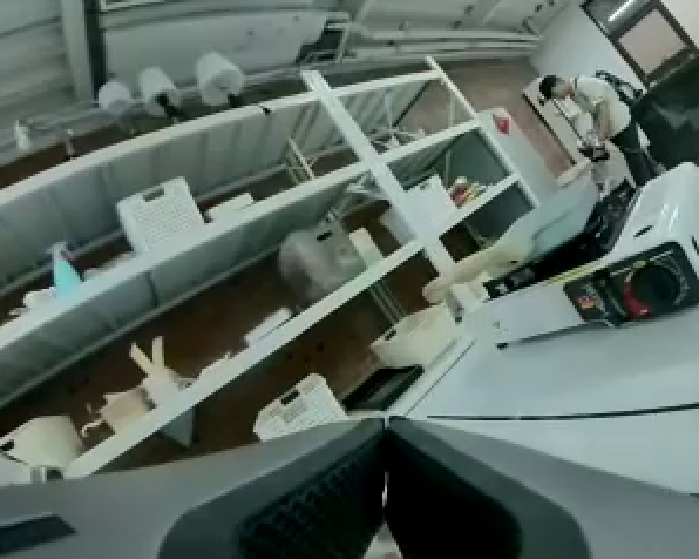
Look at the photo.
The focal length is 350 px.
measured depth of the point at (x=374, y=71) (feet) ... 8.8
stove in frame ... yes
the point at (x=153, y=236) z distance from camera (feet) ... 3.6
